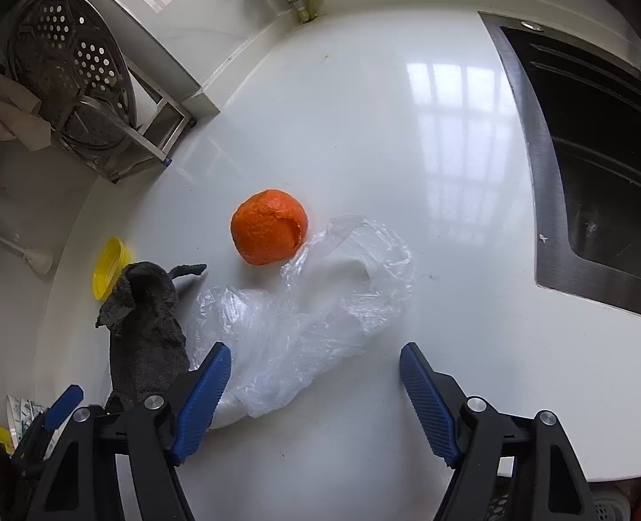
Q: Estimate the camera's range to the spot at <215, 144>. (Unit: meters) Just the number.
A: 0.263
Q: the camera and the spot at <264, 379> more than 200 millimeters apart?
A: no
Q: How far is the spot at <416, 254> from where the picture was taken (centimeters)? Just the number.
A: 13.6
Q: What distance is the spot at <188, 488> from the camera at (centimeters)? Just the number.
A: 12.5
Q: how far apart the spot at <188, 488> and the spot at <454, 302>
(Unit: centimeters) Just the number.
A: 21.3
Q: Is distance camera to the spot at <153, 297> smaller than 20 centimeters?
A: yes
